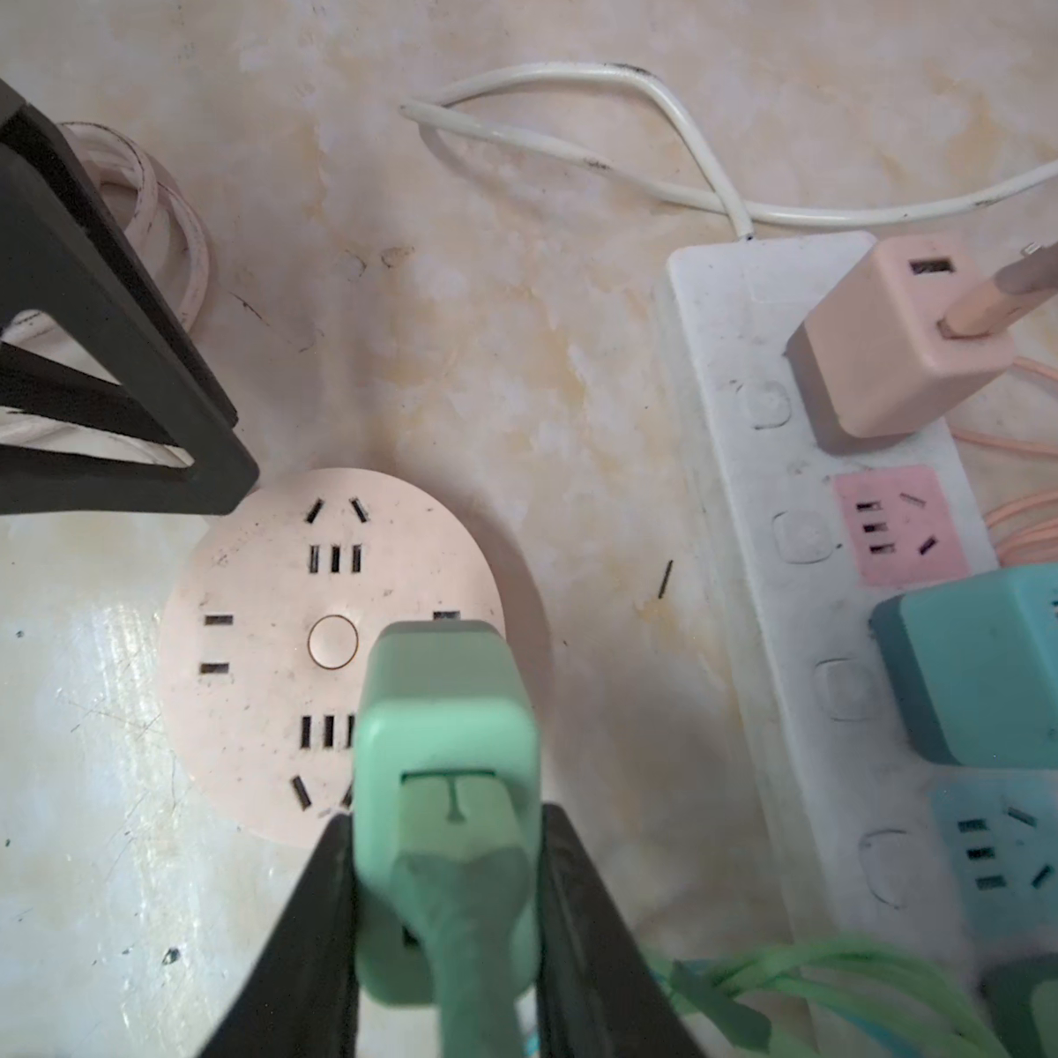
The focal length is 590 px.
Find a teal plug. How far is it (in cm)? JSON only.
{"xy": [1002, 648], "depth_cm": 13.3}
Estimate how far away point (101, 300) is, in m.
0.112
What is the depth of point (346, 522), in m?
0.181
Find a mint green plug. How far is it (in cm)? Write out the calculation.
Position in the image: (444, 743)
Edge pixels: (353, 833), (540, 833)
Apparent span = 540 - 353 = 187 px
Actual span ≈ 2.6 cm
Distance = focal length × actual span / apparent span = 590 × 2.6 / 187 = 8.2 cm
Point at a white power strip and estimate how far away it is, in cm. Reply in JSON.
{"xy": [949, 861], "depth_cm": 15.5}
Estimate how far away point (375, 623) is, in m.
0.173
